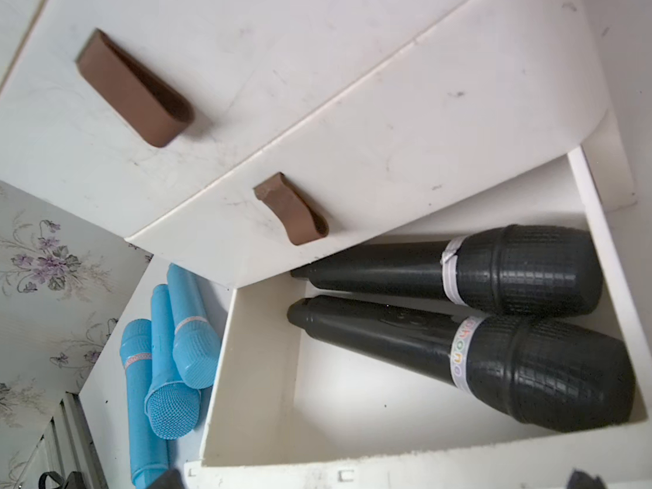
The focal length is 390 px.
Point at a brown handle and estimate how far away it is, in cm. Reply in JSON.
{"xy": [304, 224], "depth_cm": 18.4}
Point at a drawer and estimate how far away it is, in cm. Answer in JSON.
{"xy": [324, 422], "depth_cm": 27.8}
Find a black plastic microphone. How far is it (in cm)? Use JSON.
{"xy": [546, 370], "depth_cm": 16.3}
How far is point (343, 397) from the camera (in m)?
0.275
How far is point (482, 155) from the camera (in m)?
0.152
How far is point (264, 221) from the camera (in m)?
0.206
